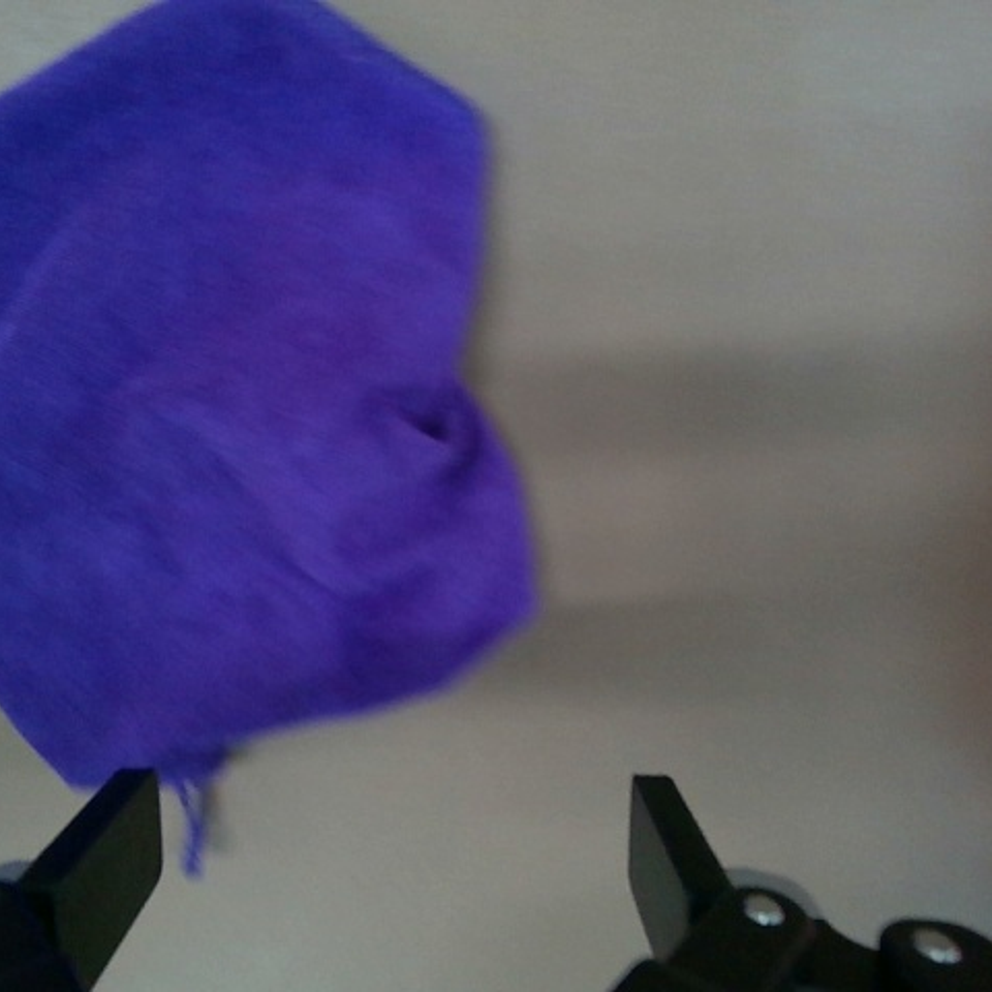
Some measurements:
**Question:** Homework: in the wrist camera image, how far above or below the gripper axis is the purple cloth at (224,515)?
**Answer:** Move 50 millimetres up.

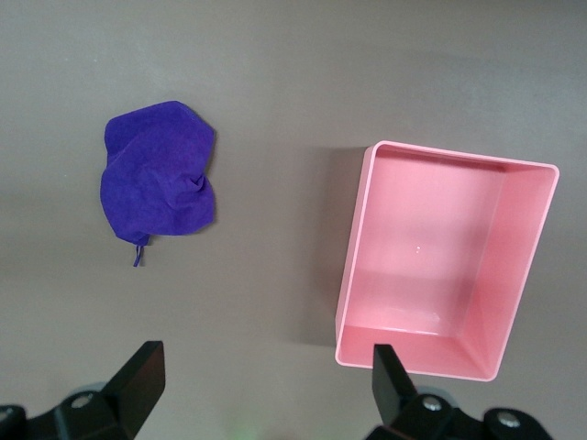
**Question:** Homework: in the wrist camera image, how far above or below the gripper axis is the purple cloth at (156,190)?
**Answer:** Move 64 millimetres up.

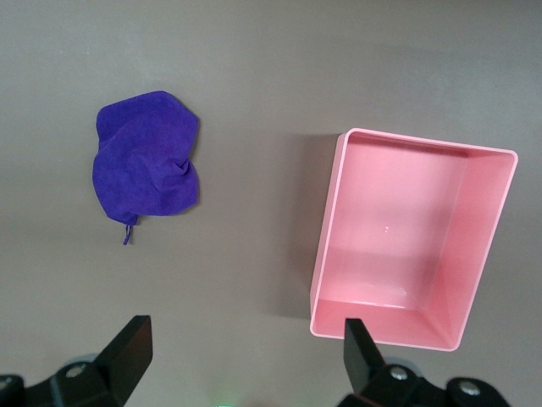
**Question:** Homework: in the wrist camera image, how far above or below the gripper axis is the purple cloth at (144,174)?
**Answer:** Move 67 millimetres up.

